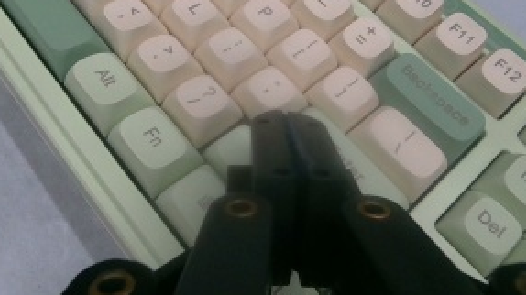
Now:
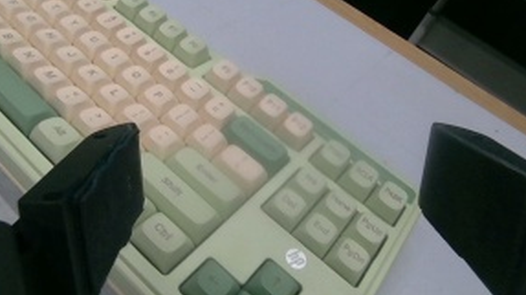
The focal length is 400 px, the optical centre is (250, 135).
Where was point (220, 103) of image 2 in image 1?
[370, 30]
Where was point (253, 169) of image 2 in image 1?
[428, 156]
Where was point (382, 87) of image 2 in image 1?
out of view
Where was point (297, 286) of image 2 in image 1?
out of view
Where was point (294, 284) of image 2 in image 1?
out of view
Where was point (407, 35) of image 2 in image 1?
out of view
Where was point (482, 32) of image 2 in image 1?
out of view
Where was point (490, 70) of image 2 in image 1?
out of view
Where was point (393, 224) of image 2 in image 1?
out of view
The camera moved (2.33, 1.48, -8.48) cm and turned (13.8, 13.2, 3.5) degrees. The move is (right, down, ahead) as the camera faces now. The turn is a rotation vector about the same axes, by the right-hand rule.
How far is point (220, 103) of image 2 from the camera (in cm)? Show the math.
In image 1: (370, 30)
Lens distortion: small
Without the rotation = (370, 30) rotated by (-13.8, -13.2, -3.5) degrees = (269, 127)
Shift in x = 269 − 220 = 49 px
Pixels from centre = 269 − 250 = 19 px
Depth = (focal length × move right − pixels from centre × move ahead) / shift = (400 × 2.33 − 19 × (-8.48)) / 49 = (932 − (-161.12)) / 49 = 1093.12 / 49 = 22.3 cm
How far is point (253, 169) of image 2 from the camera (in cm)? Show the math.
In image 1: (428, 156)
Lens distortion: small
Without the rotation = (428, 156) rotated by (-13.8, -13.2, -3.5) degrees = (334, 243)
Shift in x = 334 − 253 = 81 px
Pixels from centre = 334 − 250 = 84 px
Depth = (focal length × move right − pixels from centre × move ahead) / shift = (400 × 2.33 − 84 × (-8.48)) / 81 = (932 − (-712.32)) / 81 = 1644.32 / 81 = 20.3 cm
